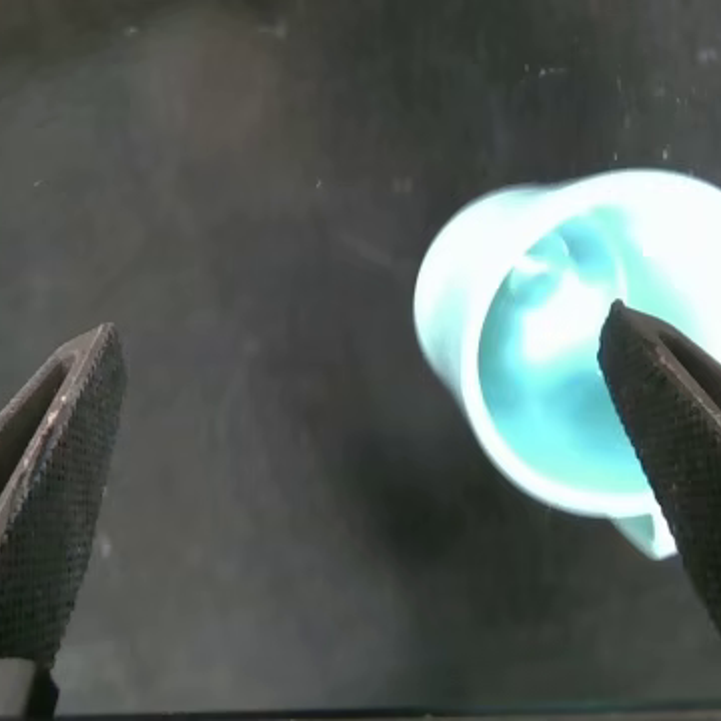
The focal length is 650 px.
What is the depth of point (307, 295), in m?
0.233
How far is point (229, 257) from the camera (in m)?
0.228
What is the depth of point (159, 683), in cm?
26.9
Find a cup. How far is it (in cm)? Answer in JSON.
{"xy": [551, 261], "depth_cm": 22.2}
